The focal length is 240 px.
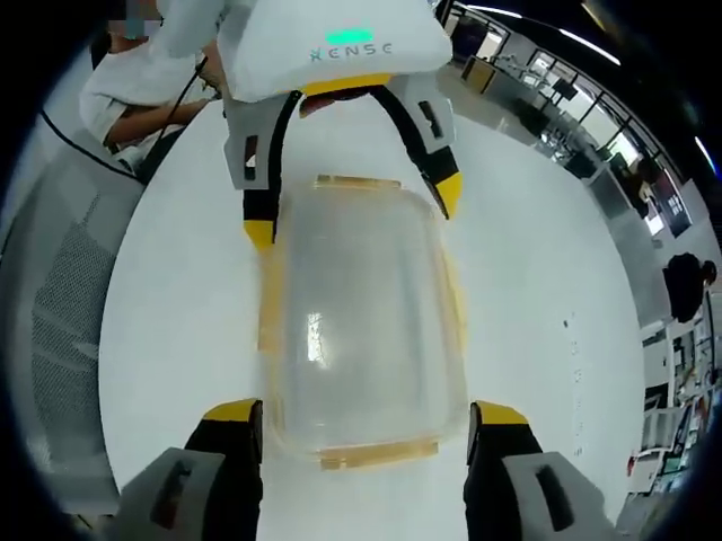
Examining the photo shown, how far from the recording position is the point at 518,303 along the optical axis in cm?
23.9

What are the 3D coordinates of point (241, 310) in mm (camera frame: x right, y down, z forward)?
(-101, 17, 182)

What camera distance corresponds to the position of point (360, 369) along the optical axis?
173 mm

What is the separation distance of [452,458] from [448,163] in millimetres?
236

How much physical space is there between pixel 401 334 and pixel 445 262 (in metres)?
0.095

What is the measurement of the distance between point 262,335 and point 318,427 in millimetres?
85

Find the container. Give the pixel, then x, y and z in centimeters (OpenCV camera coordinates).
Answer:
(361, 316), at (0.0, 2.0, 18.8)

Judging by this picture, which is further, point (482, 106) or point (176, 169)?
point (482, 106)

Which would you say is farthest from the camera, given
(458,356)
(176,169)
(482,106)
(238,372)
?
(482,106)

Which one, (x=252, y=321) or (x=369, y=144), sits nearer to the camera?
(x=252, y=321)

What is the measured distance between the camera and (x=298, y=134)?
0.278 metres

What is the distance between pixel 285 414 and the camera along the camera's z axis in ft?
0.508

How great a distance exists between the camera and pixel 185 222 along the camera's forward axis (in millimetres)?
200

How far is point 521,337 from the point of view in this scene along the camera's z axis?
0.732ft

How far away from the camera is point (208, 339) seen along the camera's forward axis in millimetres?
167

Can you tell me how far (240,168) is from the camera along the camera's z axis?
111 mm

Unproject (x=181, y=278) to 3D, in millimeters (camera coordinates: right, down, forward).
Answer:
(-173, -11, 179)

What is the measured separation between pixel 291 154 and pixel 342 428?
30.5 cm
